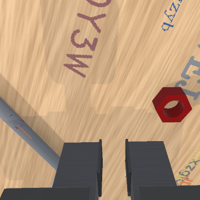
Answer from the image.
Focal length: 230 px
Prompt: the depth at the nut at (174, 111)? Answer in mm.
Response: 142 mm.

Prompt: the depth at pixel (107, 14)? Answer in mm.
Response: 117 mm.

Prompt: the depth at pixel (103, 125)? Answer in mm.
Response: 153 mm.

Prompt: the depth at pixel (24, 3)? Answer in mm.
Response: 114 mm.

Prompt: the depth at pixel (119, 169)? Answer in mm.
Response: 175 mm.

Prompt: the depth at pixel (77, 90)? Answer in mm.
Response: 139 mm.

